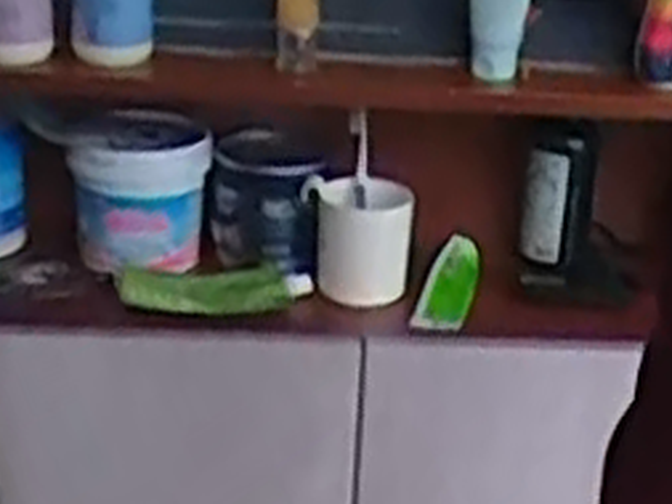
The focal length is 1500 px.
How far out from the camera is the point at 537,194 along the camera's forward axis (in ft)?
4.62

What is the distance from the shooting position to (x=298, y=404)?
1280 mm

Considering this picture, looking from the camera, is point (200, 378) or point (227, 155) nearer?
point (200, 378)

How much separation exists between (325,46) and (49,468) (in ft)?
1.37

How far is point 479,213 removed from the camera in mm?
1402

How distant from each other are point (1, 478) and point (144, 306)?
0.18 meters

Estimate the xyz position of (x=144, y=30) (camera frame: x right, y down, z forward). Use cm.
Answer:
(-15.6, -18.1, 123.5)

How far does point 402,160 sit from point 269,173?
12.2cm

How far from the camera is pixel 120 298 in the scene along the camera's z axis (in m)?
1.26

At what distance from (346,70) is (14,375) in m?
0.37

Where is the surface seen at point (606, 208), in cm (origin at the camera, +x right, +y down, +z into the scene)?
(25.9, -4.2, 142.5)

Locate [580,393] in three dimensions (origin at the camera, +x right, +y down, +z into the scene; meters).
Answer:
(0.218, 0.127, 1.323)

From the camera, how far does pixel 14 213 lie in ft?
4.55

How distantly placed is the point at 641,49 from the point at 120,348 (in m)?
0.49

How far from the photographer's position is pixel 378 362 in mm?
1250

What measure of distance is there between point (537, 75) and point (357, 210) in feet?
0.71

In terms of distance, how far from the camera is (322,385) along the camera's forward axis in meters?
1.28

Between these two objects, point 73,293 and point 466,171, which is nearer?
point 73,293

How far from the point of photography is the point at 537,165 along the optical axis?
1.40 meters

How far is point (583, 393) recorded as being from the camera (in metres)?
1.32

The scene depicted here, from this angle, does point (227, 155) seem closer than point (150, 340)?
No
